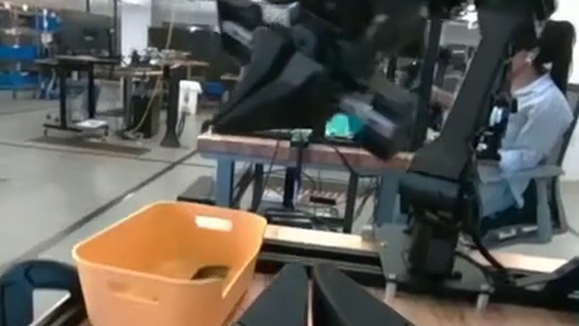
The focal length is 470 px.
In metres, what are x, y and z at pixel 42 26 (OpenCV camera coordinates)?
(-2.813, -1.547, 5.345)

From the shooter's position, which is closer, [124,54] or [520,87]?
[520,87]

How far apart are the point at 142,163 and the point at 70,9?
2.127 m

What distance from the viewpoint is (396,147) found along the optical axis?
0.326 meters

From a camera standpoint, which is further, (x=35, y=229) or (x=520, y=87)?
(x=35, y=229)

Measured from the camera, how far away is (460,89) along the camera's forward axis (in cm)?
57.9

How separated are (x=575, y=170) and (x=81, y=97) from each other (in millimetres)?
5536

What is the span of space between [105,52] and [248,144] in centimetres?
447.7

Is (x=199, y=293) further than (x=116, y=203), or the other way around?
(x=116, y=203)

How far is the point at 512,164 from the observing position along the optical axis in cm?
165.9

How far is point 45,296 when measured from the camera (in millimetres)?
454

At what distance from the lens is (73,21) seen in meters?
5.337

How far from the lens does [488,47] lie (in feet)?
1.905

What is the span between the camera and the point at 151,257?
0.522 meters

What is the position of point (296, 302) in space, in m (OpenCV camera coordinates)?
(0.001, 0.024, 0.080)

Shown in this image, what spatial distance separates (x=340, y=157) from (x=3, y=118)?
536.3cm

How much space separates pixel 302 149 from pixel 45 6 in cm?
495.9

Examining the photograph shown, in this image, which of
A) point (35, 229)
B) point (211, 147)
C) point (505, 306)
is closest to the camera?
point (505, 306)

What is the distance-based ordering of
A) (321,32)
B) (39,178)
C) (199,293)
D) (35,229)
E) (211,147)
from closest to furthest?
(321,32) → (199,293) → (211,147) → (35,229) → (39,178)

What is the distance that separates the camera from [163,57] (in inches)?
215.81

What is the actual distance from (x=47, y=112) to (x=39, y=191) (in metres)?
2.645

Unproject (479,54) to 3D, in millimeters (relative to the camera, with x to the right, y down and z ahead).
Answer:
(226, -129, 582)

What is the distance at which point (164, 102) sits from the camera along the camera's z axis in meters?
5.539
